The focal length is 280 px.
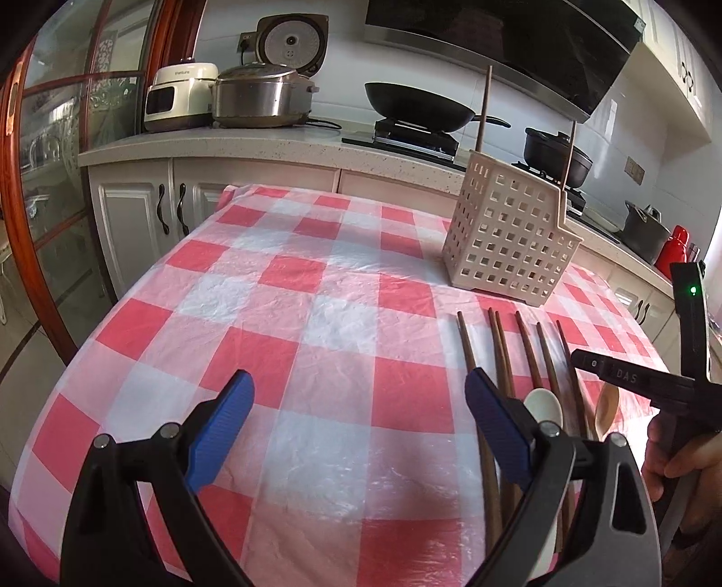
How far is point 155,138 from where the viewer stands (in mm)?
463

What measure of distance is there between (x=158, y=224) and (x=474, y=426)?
0.739 metres

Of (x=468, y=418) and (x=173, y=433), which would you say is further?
(x=468, y=418)

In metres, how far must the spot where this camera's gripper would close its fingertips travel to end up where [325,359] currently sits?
0.065

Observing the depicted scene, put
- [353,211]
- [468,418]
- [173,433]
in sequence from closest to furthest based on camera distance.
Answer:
[173,433] < [468,418] < [353,211]

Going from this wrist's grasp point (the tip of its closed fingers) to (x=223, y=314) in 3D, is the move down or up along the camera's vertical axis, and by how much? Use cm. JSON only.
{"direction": "up", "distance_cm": 2.1}

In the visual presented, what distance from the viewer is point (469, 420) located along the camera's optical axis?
0.167 m

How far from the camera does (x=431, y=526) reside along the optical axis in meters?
0.107

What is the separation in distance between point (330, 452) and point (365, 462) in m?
0.020

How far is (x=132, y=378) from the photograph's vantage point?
137mm

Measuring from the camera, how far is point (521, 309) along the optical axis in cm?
29.4

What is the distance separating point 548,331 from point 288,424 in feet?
0.957

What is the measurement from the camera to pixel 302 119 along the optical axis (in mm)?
717

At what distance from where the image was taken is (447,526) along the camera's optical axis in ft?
0.352

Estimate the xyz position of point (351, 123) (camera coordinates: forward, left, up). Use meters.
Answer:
(0.876, 0.029, 0.630)

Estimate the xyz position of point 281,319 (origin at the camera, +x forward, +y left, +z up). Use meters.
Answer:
(0.213, 0.061, -0.018)

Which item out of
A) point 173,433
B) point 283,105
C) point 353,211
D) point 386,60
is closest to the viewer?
point 173,433

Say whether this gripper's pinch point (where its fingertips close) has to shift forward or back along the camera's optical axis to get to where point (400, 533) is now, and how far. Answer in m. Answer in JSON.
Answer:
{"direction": "back", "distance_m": 0.027}

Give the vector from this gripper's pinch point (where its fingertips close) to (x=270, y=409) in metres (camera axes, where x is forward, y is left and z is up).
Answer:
(0.021, 0.053, -0.032)

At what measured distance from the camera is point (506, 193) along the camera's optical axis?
0.229 meters

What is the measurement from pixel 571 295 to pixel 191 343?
1.699ft

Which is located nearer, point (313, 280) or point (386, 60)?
point (313, 280)

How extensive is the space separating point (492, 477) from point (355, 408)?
0.100 meters

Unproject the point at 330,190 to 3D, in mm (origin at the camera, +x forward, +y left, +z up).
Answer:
(490, 53, 197)

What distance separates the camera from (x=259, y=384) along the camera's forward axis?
16.3 centimetres

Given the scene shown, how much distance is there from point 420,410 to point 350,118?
102.2 cm

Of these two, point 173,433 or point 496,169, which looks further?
point 496,169
